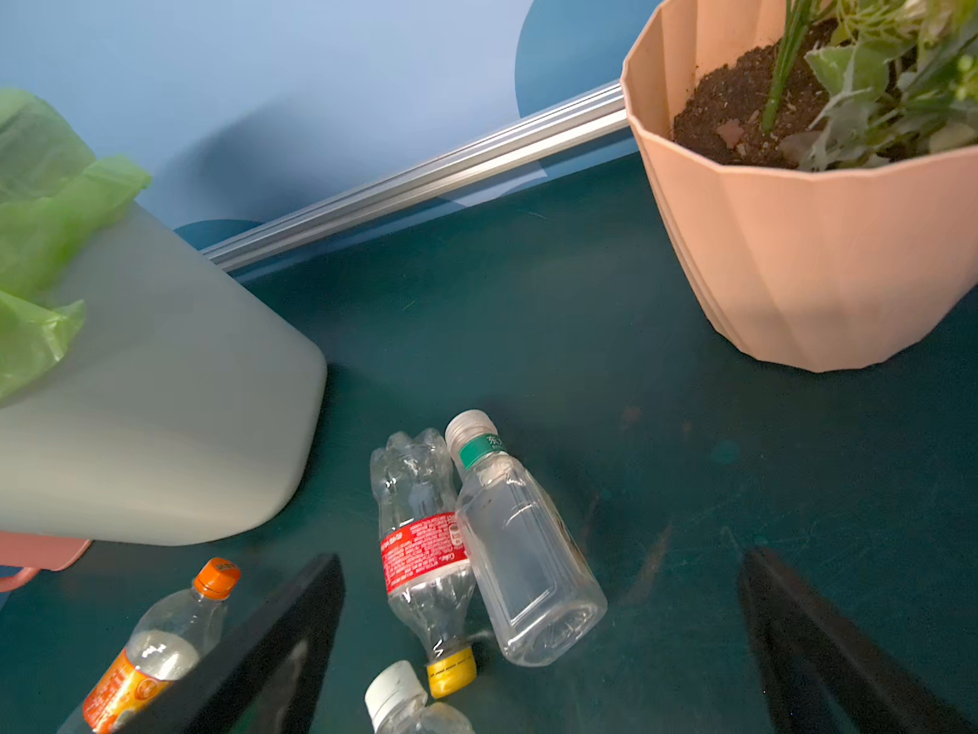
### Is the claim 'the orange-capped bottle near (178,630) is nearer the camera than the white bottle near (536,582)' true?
No

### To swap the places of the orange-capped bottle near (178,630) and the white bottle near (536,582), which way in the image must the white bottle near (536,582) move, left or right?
Left

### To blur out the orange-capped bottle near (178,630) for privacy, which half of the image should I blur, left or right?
Left

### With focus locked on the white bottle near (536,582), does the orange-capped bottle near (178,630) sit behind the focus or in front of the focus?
Behind the focus

